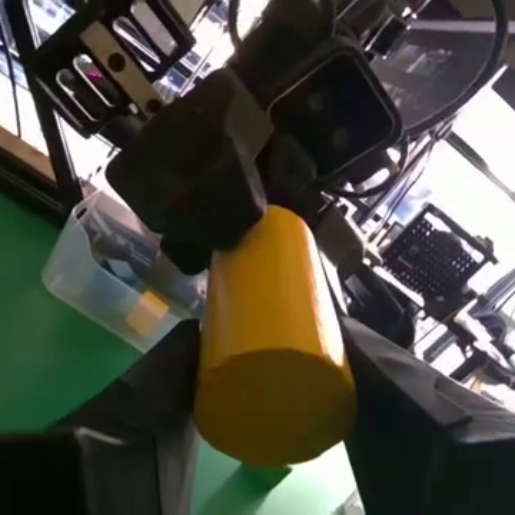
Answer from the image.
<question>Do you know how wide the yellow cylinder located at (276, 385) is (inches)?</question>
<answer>1.0 inches</answer>
